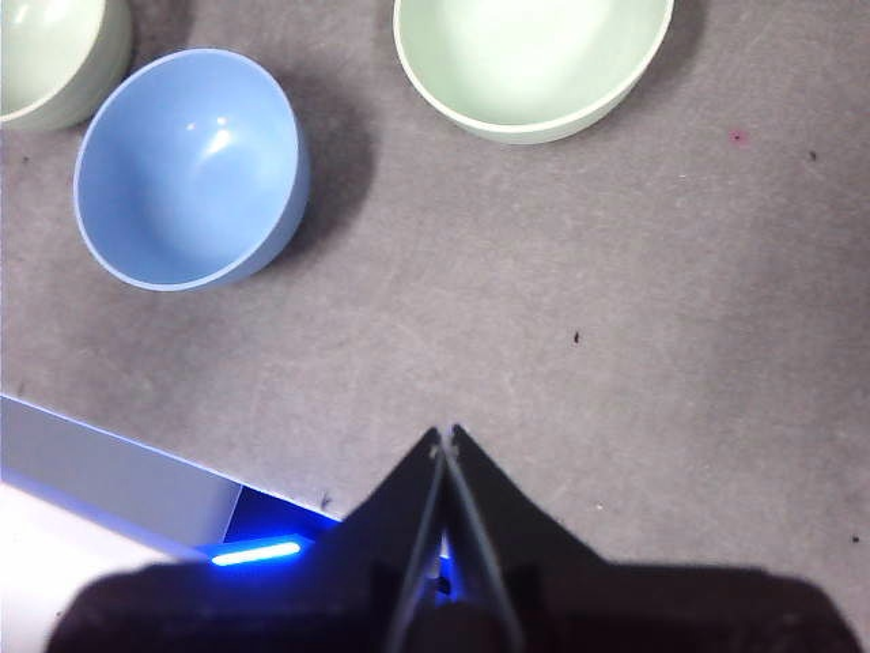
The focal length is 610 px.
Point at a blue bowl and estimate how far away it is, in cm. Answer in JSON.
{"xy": [186, 166], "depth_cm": 39.0}
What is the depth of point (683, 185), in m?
0.325
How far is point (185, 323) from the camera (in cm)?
38.0
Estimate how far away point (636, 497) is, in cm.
30.7
